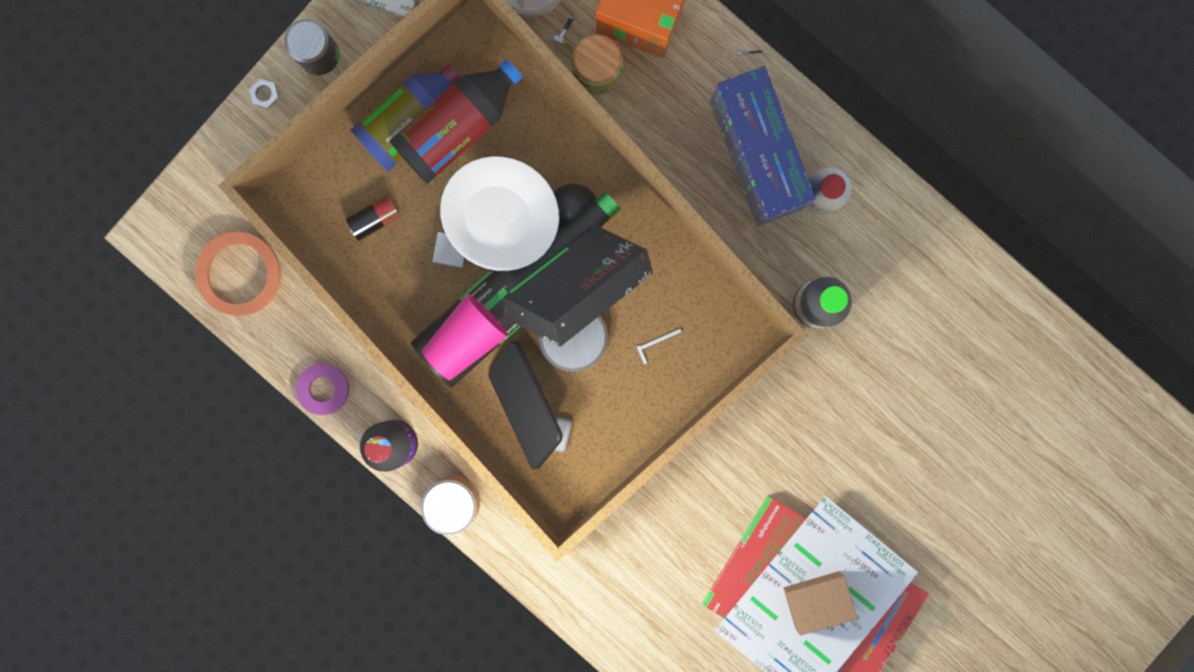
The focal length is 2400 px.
depth of the box located at [577, 286]
Use feet.

approx. 9.3 feet

How far away does the nut located at [255, 93] sit from the point where this was shot? Use feet.

approx. 9.8 feet

depth check: the surface at [598, 30] beyond the surface at [6, 419]? Write 1 for yes and 0 for no.

0

How far away does the can located at [312, 47] sit from the point where this was shot? Use feet.

approx. 9.5 feet

What's the z-distance of the surface at [717, 343] from the camera? Use feet.

approx. 9.9 feet

